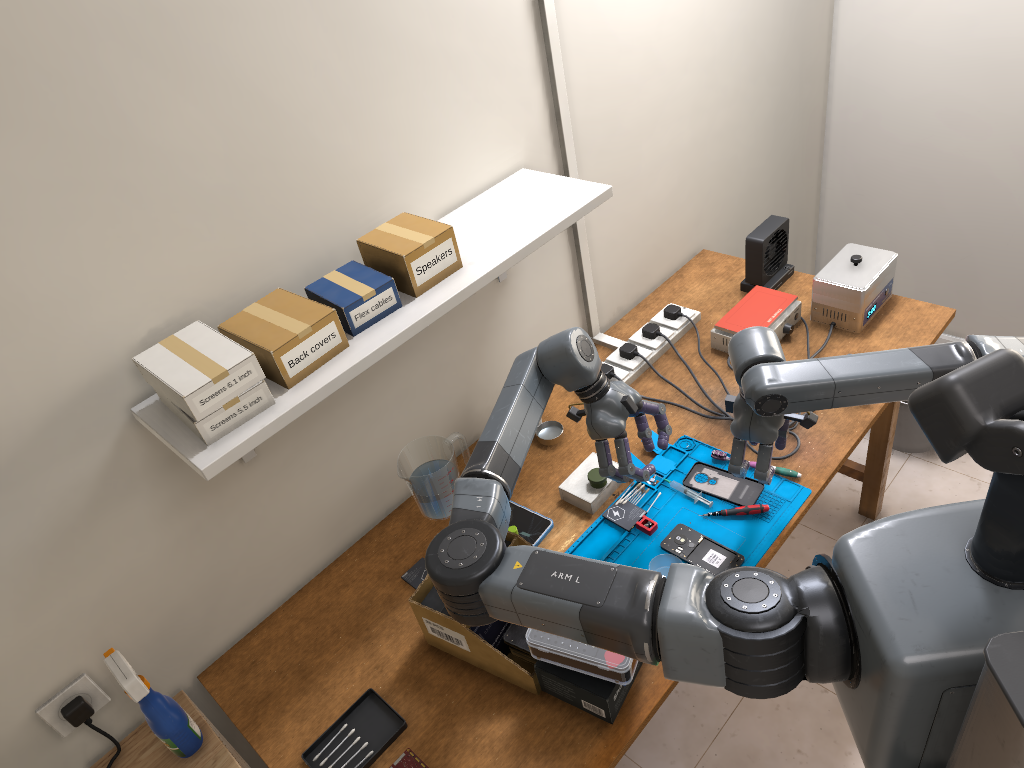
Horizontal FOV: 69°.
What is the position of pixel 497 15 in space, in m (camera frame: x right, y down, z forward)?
(-0.027, -0.695, 1.404)

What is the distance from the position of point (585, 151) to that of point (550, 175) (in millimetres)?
238

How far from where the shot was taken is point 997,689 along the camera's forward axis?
0.558m

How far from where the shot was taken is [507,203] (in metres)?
1.455

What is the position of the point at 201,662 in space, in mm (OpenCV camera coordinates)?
(-582, 522, 1395)

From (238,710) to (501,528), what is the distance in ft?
2.183

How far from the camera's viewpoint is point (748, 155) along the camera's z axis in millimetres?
2262

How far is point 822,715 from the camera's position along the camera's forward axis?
1.848 meters

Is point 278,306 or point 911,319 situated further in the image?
point 911,319

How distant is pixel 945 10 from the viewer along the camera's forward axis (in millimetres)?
2148

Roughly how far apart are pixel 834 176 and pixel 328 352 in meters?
2.208

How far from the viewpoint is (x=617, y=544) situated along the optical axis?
56.22 inches

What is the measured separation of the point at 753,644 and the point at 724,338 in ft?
3.754

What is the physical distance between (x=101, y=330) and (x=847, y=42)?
7.696 feet

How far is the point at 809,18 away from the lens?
2.259 meters

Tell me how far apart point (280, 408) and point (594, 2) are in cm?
110.9

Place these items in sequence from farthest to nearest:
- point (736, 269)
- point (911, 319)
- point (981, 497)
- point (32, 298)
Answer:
point (981, 497) → point (736, 269) → point (911, 319) → point (32, 298)

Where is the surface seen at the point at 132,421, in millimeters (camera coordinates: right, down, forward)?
(-586, 58, 1150)

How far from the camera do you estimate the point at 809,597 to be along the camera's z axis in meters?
0.763

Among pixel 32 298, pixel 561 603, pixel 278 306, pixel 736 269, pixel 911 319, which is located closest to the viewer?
pixel 561 603

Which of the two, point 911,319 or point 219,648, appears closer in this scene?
point 219,648

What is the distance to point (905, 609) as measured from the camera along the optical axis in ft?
2.278

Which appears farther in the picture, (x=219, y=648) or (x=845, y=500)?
(x=845, y=500)
